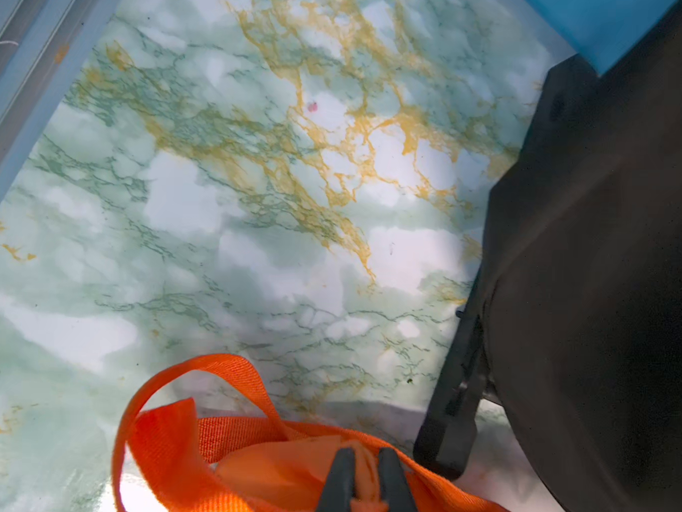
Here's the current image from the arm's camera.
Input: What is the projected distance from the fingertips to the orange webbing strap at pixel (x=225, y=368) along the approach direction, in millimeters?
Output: 89 millimeters
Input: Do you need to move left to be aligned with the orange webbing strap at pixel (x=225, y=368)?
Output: yes
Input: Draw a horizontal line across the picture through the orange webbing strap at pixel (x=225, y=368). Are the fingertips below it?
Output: yes
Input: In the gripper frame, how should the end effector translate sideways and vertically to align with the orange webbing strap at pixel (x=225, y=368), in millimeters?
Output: 77 millimeters left / 44 millimeters down
